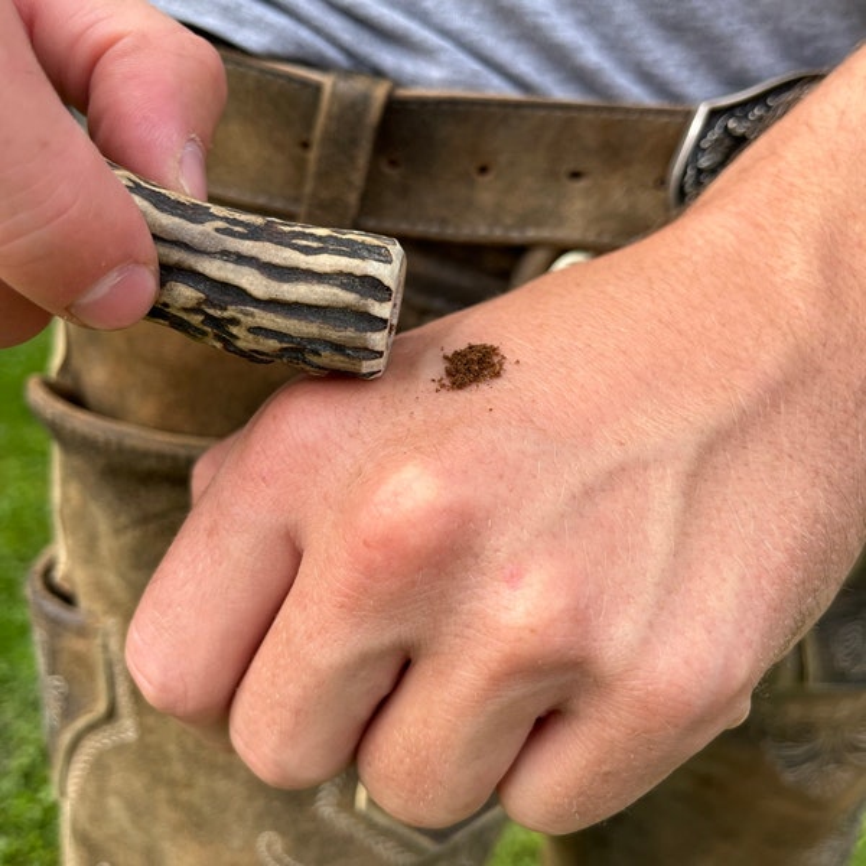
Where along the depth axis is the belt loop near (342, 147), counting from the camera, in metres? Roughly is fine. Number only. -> 0.42
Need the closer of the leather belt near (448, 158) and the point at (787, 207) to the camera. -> point at (787, 207)
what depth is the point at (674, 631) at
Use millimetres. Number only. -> 326
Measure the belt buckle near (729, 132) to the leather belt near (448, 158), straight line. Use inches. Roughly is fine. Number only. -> 3
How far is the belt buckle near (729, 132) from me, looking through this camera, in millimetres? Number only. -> 417
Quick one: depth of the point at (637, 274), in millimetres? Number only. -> 358
